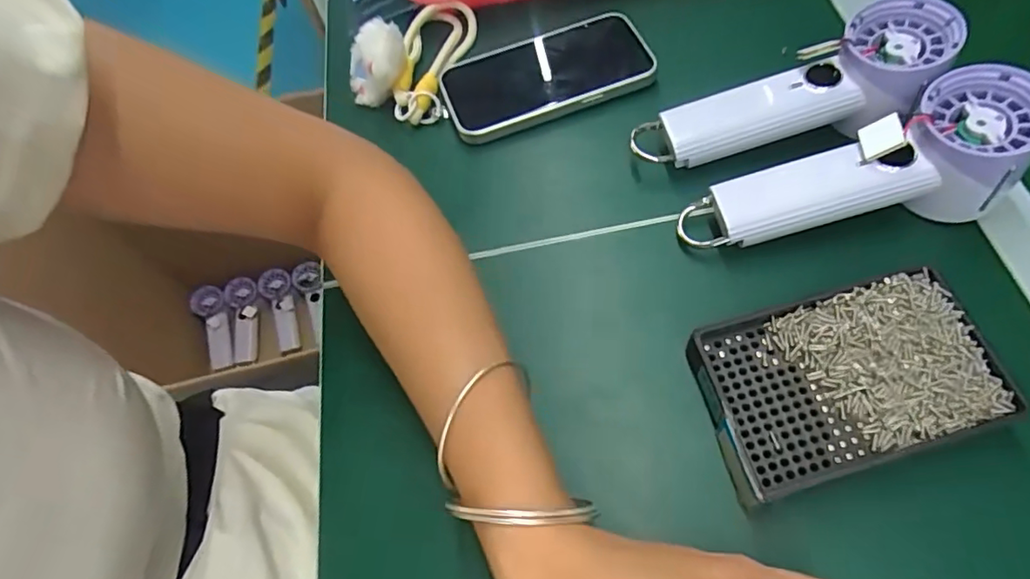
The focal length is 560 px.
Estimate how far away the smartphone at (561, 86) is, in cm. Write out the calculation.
Edges: (446, 110), (647, 44)
Actual size across the line of sight ~ 15.1 cm
Apparent size = sqrt((647 - 446)**2 + (110 - 44)**2) = 212 px
Distance = focal length * actual size / apparent size = 560 * 15.1 / 212 = 39.9 cm
